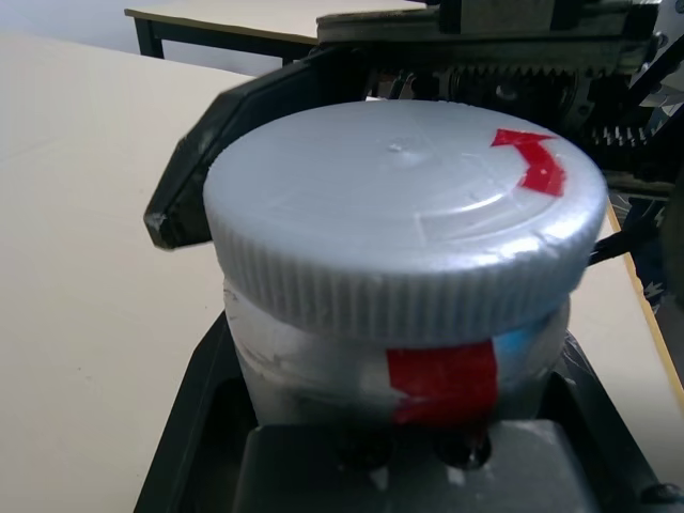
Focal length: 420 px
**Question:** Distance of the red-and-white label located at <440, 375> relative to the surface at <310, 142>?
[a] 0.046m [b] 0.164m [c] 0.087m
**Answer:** a

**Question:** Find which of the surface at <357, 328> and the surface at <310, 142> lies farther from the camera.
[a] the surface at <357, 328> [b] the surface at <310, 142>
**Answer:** b

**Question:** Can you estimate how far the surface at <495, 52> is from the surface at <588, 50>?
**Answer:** 0.022m

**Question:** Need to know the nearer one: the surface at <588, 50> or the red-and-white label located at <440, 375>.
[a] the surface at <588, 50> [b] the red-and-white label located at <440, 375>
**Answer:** b

